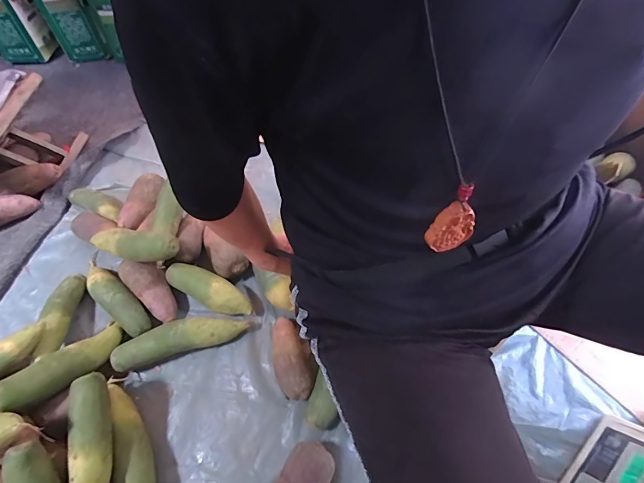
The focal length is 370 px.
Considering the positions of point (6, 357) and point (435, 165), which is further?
point (6, 357)

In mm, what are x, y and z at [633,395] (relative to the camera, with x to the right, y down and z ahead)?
(544, 270, 669)

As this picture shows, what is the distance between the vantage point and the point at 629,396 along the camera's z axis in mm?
672

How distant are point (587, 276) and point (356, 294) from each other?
10.02 inches

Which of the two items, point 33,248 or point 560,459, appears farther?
point 33,248

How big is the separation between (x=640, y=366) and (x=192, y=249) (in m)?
0.871

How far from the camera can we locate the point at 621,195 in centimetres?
42.4

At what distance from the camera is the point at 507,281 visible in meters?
0.336

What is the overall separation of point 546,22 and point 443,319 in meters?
0.238

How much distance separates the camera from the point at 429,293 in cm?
33.5

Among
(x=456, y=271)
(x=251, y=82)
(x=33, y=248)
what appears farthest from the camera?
(x=33, y=248)

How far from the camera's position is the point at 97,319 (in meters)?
0.745

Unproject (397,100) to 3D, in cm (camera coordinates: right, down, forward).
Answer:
(4.0, -7.4, 19.8)

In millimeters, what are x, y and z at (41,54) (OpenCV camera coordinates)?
(-965, -642, 1243)

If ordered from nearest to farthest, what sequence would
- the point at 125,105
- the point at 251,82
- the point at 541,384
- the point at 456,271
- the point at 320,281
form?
the point at 251,82 < the point at 456,271 < the point at 320,281 < the point at 541,384 < the point at 125,105

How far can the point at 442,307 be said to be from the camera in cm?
33.5

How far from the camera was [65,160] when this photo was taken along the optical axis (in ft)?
3.143

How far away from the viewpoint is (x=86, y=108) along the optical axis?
1137mm

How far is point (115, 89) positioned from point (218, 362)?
3.313 ft

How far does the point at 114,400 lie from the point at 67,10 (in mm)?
1228

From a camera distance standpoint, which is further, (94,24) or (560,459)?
(94,24)

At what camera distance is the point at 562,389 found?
661 mm

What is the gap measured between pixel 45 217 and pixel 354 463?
2.892 feet
